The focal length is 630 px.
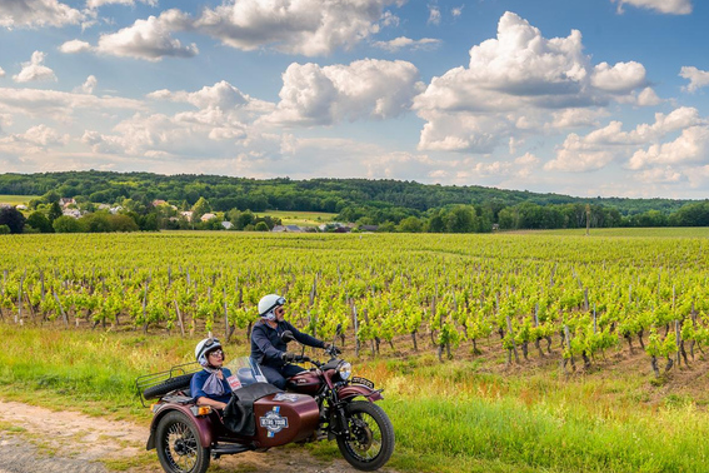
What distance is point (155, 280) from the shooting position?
3363 cm

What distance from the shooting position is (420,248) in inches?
2594

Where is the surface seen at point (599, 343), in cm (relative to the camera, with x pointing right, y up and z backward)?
(655, -286, -1646)

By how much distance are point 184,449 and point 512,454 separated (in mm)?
3686

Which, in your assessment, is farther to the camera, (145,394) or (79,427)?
(79,427)

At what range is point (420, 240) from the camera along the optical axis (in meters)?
74.2

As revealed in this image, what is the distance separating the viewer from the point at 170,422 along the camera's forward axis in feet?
22.9

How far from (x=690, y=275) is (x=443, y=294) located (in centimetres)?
1523

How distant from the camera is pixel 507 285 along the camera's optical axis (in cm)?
2938

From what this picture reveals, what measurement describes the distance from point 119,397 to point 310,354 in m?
7.54

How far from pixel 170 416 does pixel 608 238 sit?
75448 mm

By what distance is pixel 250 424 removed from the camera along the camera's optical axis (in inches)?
268

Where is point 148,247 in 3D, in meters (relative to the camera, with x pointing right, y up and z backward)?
(-20.65, -1.13, -63.58)

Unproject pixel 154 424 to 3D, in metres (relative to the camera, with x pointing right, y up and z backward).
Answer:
(-2.27, -2.14, -7.11)

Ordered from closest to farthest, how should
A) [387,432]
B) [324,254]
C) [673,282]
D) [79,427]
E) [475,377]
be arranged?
[387,432], [79,427], [475,377], [673,282], [324,254]

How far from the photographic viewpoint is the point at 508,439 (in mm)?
7352

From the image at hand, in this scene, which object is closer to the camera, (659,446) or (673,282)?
(659,446)

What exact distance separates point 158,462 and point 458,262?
137ft

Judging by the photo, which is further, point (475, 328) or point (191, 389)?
point (475, 328)

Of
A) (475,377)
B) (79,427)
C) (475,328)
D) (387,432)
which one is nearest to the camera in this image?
(387,432)

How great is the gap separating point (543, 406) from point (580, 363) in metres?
9.34

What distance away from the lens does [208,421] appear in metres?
6.86

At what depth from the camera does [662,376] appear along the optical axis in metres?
15.4
